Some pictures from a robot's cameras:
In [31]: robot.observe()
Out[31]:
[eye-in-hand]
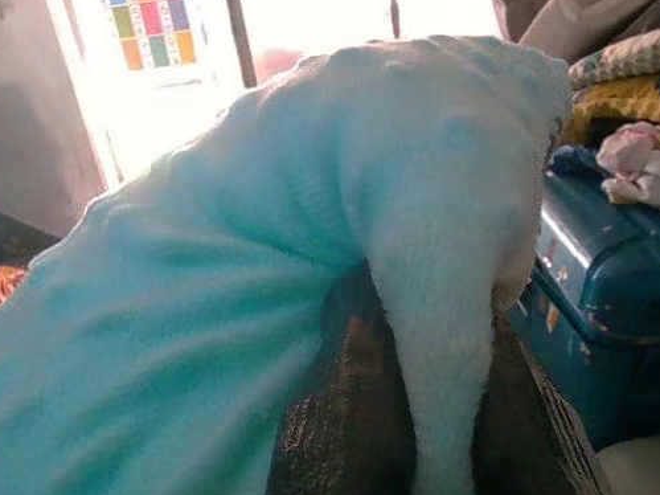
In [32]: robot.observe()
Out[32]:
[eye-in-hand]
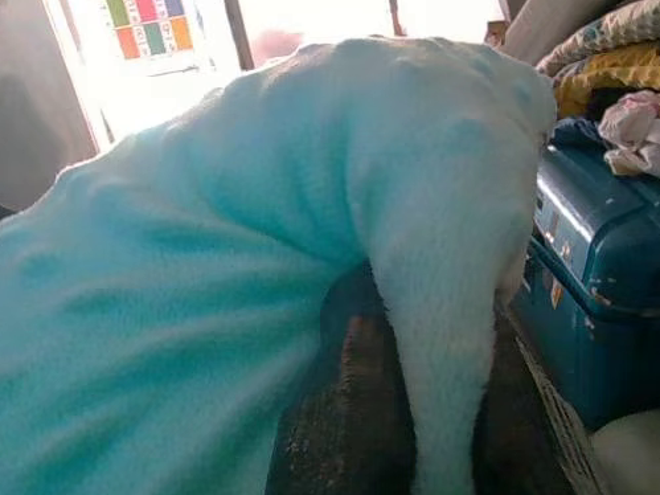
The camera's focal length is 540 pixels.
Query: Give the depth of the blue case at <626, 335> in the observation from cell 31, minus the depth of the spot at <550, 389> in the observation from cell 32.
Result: 0.541 meters.
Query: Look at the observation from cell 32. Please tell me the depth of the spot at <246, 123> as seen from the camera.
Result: Around 0.119 meters.
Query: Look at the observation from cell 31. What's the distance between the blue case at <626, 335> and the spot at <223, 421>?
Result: Around 0.639 meters.
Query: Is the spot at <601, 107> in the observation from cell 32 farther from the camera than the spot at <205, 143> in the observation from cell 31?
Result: Yes.
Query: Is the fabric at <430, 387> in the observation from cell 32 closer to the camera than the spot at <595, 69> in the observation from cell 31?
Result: Yes.
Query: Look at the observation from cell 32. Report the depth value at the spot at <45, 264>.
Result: Around 0.113 meters.
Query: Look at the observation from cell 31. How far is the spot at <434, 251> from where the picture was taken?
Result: Around 0.067 meters.
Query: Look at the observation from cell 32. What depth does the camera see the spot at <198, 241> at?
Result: Around 0.108 meters.
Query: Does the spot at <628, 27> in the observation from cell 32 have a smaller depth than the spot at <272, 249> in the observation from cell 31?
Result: No.
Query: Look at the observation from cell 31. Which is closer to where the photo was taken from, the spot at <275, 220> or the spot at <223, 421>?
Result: The spot at <223, 421>.
